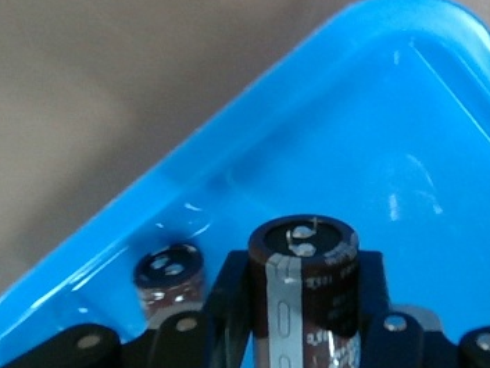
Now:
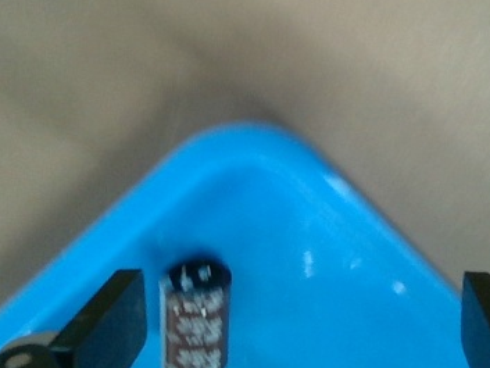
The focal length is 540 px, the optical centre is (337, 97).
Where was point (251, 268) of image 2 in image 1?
[386, 167]
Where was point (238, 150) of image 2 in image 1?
[406, 18]
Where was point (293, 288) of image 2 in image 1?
[429, 192]
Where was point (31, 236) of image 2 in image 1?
[153, 116]
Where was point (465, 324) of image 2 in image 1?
on the gripper
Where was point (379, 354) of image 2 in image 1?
out of view
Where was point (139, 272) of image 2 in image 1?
on the gripper
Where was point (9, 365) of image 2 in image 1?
on the gripper
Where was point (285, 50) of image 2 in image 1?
out of view
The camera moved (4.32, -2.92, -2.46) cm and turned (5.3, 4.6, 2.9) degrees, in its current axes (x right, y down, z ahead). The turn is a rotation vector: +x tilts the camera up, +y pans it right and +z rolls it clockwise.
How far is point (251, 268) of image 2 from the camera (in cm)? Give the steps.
Same point in image 1: (386, 167)
Lens distortion: small
With the camera's turn undone = (386, 167) rotated by (-5.3, -4.6, -2.9) degrees = (348, 217)
Shift in x = 348 − 251 = 97 px
Pixels from centre = 348 − 337 = 11 px
Depth = (focal length × move right − pixels from centre × move ahead) / shift = (540 × 4.32 − 11 × (-2.46)) / 97 = (2332.8 − (-27.06)) / 97 = 2359.86 / 97 = 24.3 cm
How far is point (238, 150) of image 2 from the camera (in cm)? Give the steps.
Same point in image 1: (406, 18)
Lens distortion: small
With the camera's turn undone = (406, 18) rotated by (-5.3, -4.6, -2.9) degrees = (359, 67)
Shift in x = 359 − 238 = 121 px
Pixels from centre = 359 − 337 = 22 px
Depth = (focal length × move right − pixels from centre × move ahead) / shift = (540 × 4.32 − 22 × (-2.46)) / 121 = (2332.8 − (-54.12)) / 121 = 2386.92 / 121 = 19.7 cm
